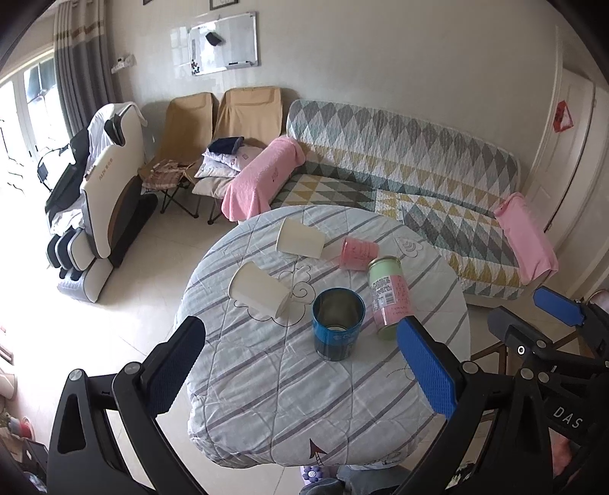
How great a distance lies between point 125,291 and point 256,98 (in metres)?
1.576

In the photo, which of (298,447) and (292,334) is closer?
(298,447)

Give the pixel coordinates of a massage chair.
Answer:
(99, 198)

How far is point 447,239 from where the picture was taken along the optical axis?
1007mm

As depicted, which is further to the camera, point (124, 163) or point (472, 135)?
point (124, 163)

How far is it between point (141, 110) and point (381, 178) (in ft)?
7.564

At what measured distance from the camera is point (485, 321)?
3.368 feet

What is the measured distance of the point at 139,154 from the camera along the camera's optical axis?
146.5cm

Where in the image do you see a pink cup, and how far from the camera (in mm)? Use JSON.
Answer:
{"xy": [359, 252], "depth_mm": 417}

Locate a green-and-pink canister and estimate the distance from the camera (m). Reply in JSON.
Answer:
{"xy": [388, 297], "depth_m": 0.342}

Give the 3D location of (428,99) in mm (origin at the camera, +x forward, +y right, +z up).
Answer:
(1084, 815, 948)

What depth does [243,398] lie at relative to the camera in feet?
0.944

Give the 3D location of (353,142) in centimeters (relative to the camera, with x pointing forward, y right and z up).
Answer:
(124.8, 32.0, 63.3)

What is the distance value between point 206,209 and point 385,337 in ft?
5.767

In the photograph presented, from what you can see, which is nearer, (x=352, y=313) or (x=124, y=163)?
(x=352, y=313)

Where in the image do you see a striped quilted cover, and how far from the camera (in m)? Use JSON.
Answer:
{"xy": [304, 400], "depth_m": 0.289}

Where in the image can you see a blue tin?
(337, 328)

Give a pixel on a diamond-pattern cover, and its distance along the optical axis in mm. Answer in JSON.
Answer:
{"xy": [399, 159], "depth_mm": 1214}

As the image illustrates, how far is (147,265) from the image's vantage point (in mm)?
1388

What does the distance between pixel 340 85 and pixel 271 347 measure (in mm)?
1510

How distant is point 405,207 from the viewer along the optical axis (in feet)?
3.869

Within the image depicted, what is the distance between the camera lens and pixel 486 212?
1.159 meters

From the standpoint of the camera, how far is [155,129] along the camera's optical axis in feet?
5.796
